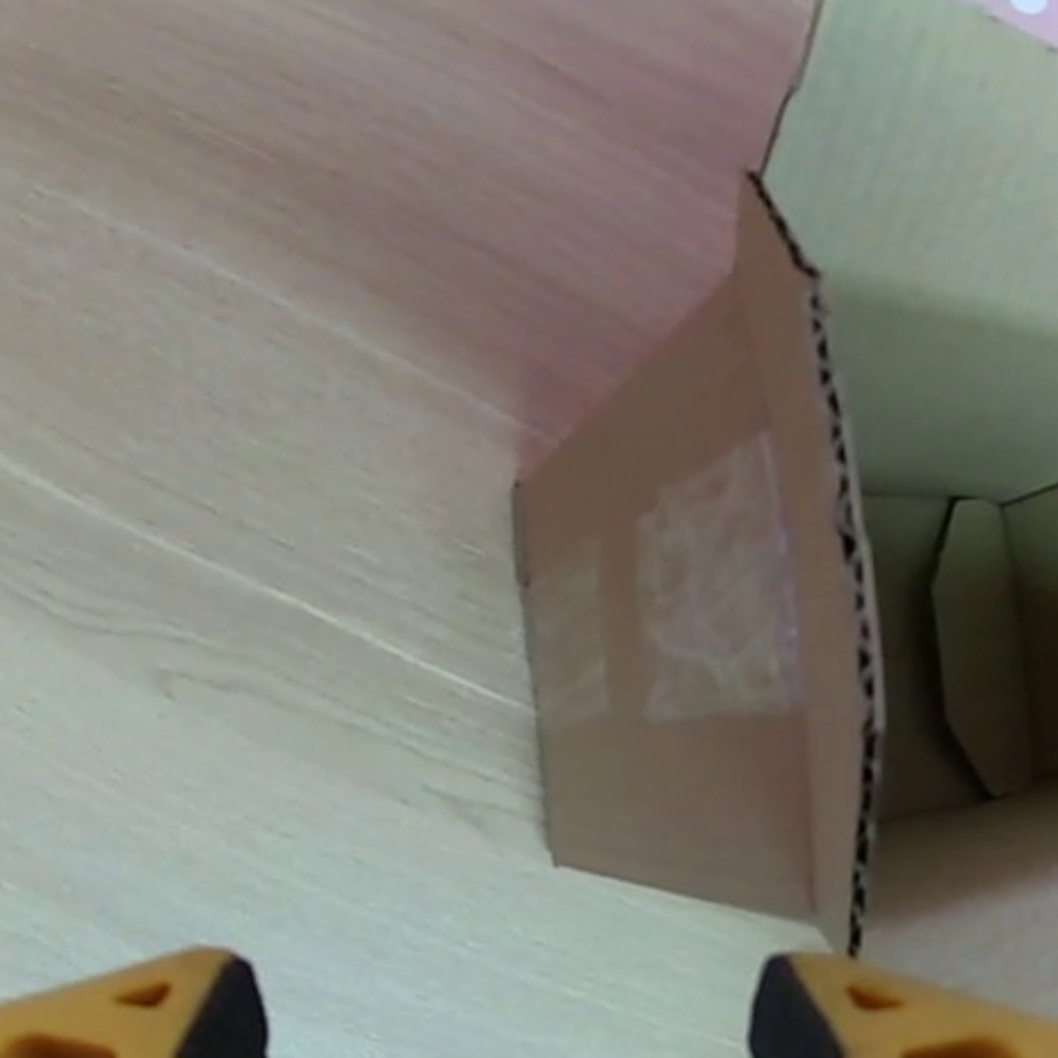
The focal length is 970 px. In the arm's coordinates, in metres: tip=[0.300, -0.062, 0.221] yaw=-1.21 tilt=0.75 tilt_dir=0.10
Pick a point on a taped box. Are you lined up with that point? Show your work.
Taped box: at (963, 616)
Where the gripper would land, going straight down: (341, 827)
Error right in the picture ≈ 0.251 m
Error up in the picture ≈ 0.074 m
Picture right, in the arm's axes = (cos(yaw), sin(yaw)) = (cos(-1.21), sin(-1.21)) = (0.353, -0.936)
Picture up, in the arm's axes = (-sin(yaw), cos(yaw)) = (0.936, 0.353)
Move = error right × picture right + error up × picture up = 0.251 × (0.353, -0.936) + 0.074 × (0.936, 0.353) = (0.158, -0.209) m
New position = tip + move = (0.300, -0.062) + (0.158, -0.209) = (0.458, -0.271) m
Length of the move = √(0.158² + (-0.209)²) = 0.262 m
Lined up (within 0.02 m)? 0.262 ≥ 0.02, so no
